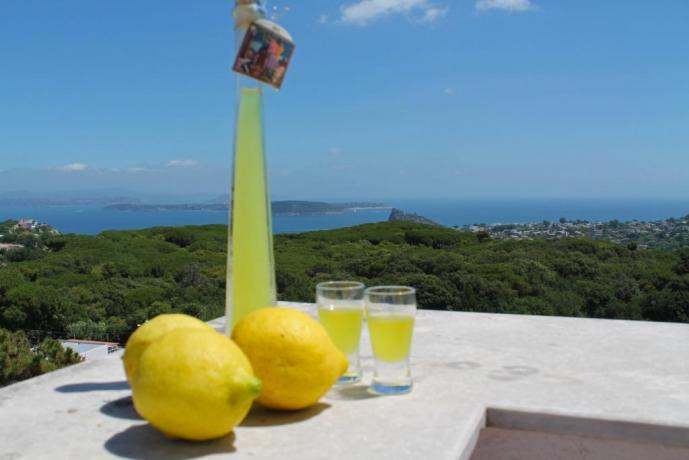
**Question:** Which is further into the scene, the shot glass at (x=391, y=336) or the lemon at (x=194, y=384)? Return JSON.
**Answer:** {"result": "shot glass"}

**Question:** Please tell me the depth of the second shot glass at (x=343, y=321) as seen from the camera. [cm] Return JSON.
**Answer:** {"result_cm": 84.7}

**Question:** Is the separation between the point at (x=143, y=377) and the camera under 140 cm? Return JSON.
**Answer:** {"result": true}

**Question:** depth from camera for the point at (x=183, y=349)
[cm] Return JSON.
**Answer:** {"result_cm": 71.9}

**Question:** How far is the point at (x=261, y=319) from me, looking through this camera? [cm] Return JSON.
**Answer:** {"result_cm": 78.6}

